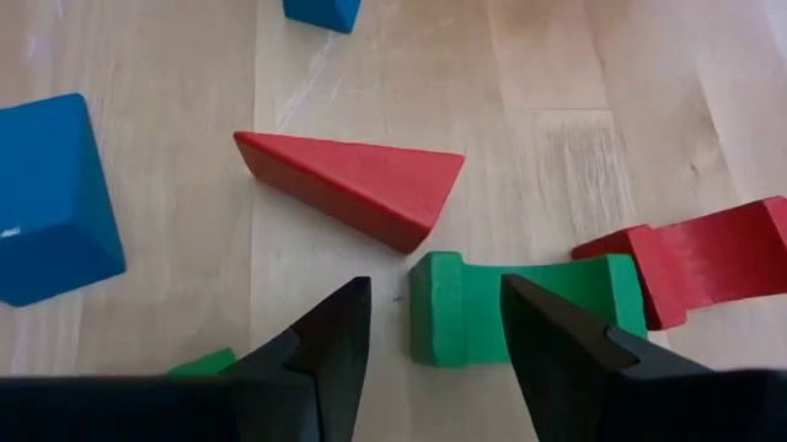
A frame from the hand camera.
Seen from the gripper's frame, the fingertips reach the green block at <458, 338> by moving 0.6 centimetres to the right, 0.8 centimetres down and 1.0 centimetres back.
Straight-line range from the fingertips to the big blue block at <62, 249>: 10.0 centimetres.
